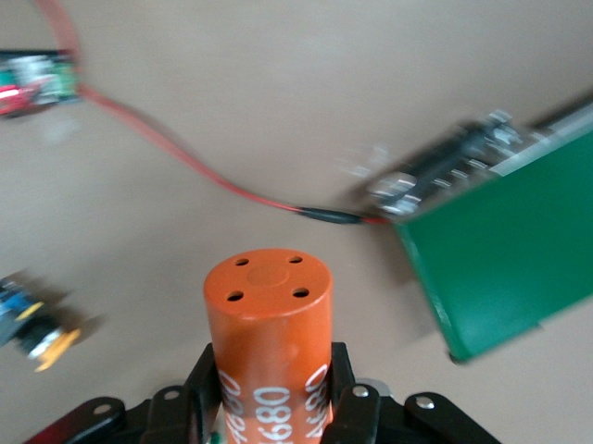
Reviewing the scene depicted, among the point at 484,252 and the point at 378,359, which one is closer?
the point at 484,252

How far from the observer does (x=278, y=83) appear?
28.0cm

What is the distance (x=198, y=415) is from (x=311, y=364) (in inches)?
1.64

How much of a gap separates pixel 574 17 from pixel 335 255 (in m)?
0.28

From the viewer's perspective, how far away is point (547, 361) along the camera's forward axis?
41.8 centimetres

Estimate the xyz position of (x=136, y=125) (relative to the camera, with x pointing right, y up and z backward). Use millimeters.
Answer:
(-126, 78, -276)

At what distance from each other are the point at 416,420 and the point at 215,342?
0.222 feet

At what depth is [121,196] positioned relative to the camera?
29.3cm

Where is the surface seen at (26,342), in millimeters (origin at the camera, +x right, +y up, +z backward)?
(-227, -97, -296)

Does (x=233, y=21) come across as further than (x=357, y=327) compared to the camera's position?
No

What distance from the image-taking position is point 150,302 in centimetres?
32.8

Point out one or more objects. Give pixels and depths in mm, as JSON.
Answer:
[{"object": "conveyor belt", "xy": [505, 258], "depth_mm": 281}]

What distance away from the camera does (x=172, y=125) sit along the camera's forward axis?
0.917 feet

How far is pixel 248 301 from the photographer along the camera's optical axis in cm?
11.3

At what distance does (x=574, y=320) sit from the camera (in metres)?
0.40

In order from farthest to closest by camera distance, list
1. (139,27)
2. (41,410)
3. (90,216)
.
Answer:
(41,410), (90,216), (139,27)

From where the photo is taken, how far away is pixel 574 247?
284 mm

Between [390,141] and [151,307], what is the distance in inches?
10.29
